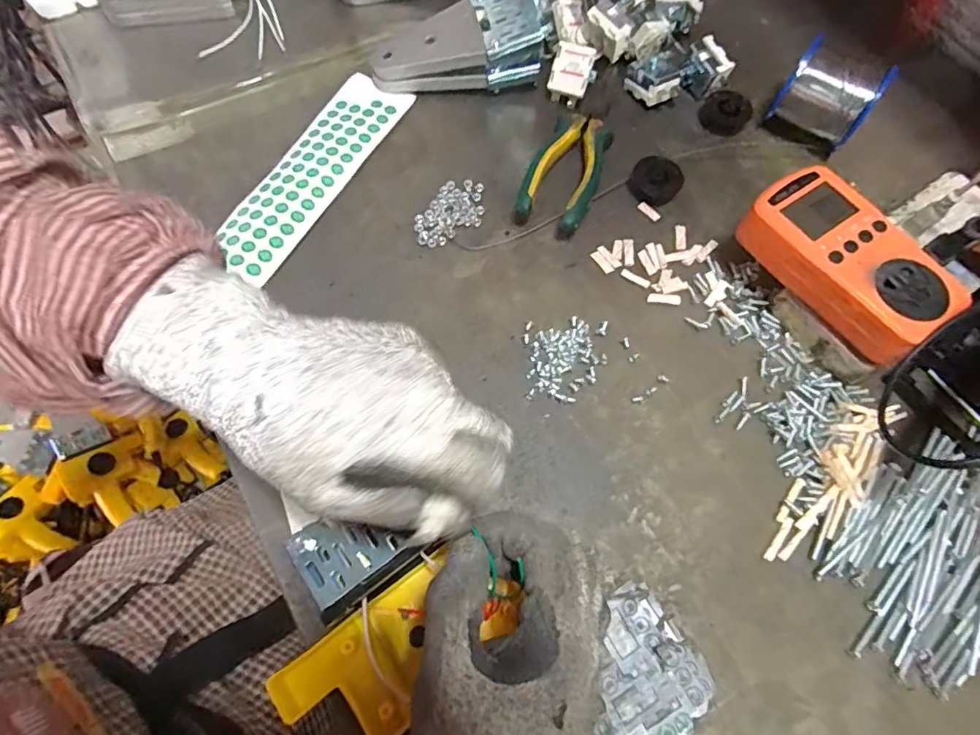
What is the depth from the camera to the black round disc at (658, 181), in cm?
41.1
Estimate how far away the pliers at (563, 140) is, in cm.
41.8
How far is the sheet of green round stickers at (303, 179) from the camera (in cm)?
40.6
